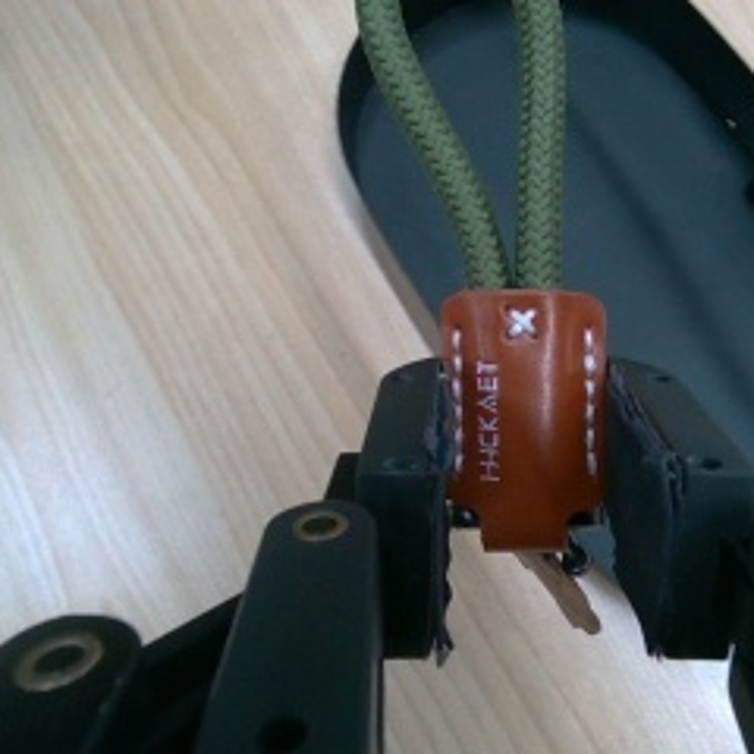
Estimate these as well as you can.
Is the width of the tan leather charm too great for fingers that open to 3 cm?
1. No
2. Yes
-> 1
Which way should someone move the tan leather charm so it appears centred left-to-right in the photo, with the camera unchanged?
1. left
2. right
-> 1
